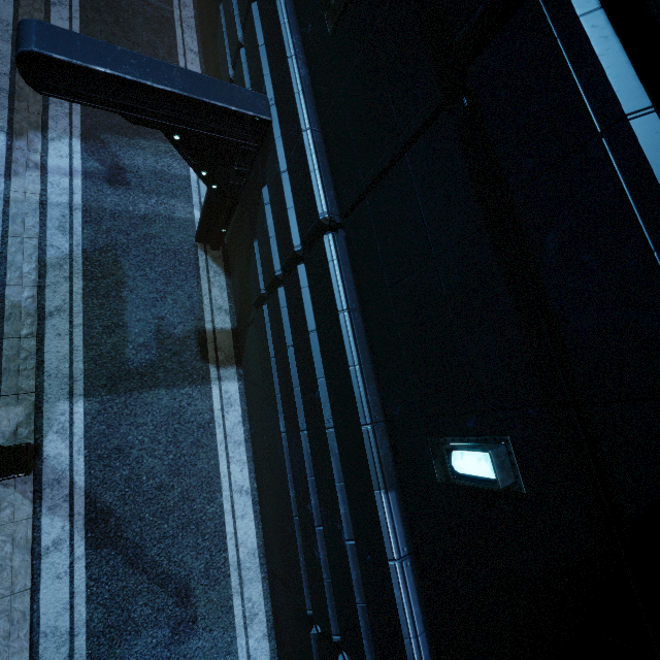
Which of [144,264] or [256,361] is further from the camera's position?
[144,264]

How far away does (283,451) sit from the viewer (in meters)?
6.41

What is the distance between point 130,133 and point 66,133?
5.25 ft

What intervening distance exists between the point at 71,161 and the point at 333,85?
27.2 feet

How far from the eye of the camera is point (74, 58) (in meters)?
4.66

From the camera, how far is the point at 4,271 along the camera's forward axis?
757cm

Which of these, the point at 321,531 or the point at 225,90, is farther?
the point at 225,90

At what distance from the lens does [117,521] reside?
7.21 metres

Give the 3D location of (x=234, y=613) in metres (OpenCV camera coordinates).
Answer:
(-2.24, 6.63, 7.73)

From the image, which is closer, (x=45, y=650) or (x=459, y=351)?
(x=459, y=351)

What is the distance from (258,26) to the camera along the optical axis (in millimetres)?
6719

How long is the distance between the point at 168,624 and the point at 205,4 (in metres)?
18.2

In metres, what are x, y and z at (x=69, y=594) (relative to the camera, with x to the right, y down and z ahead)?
(-5.17, 5.25, 6.55)

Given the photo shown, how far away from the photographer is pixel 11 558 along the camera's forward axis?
6.31 m

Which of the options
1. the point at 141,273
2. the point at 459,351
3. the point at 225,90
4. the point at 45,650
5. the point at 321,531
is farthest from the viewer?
the point at 141,273

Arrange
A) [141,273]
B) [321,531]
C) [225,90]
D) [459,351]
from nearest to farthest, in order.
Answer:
[459,351]
[321,531]
[225,90]
[141,273]

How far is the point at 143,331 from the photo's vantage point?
8.56 metres

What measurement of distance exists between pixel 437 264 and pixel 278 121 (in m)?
4.54

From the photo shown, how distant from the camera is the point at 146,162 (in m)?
9.95

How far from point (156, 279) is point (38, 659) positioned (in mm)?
8088

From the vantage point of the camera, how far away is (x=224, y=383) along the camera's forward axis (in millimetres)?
9148

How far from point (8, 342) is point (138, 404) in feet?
9.63

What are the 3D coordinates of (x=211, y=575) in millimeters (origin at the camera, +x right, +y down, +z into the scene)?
(-2769, 5767, 7738)
